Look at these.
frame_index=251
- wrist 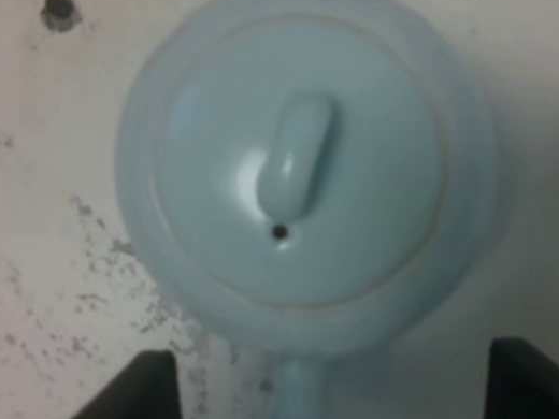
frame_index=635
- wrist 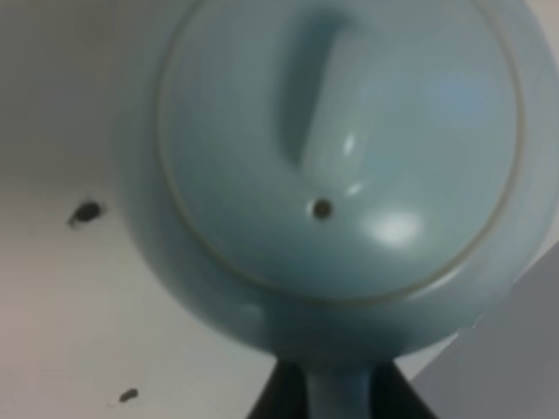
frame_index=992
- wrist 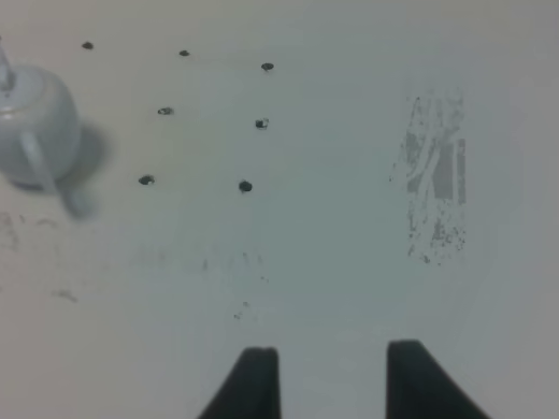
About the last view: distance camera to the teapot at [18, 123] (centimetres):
42
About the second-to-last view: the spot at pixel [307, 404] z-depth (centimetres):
10
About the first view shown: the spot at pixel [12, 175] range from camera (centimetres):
18
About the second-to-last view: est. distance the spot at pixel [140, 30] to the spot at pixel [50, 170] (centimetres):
5
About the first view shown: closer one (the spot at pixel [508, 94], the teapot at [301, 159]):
teapot at [301, 159]
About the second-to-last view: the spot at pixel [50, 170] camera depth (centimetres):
19
